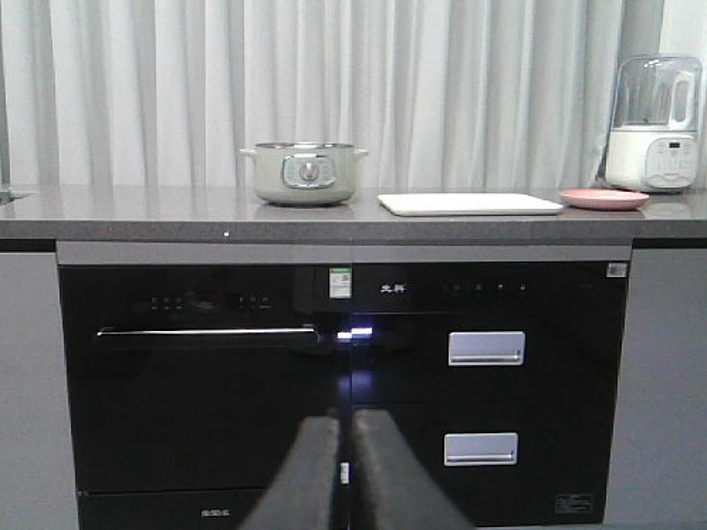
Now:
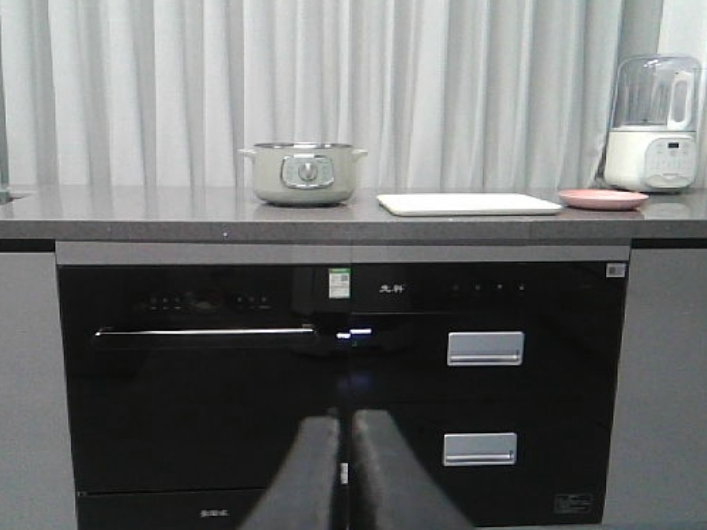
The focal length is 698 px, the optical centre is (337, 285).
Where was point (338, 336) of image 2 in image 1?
[339, 335]
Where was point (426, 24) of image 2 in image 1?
[427, 24]
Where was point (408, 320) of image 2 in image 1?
[409, 320]
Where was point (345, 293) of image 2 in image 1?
[346, 293]
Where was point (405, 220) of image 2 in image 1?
[406, 220]
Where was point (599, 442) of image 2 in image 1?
[600, 442]
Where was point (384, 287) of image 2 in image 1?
[384, 287]
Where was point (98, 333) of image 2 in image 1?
[99, 333]
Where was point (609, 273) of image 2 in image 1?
[610, 273]
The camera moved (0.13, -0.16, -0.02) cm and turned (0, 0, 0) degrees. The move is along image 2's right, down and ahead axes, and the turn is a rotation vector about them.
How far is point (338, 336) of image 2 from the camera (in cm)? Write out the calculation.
In image 1: (339, 335)
Lens distortion: small
Corrected for the turn = (339, 335) rotated by (0, 0, 0) degrees = (339, 335)
Disparity in x = 339 - 338 = 1 px, too small to triangulate
Depth ≈ 145.9 cm
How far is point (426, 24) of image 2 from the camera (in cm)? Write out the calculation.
In image 1: (427, 24)
Lens distortion: small
Corrected for the turn = (427, 24) rotated by (0, 0, 0) degrees = (427, 24)
Disparity in x = 427 - 426 = 1 px, too small to triangulate
Depth ≈ 190.0 cm
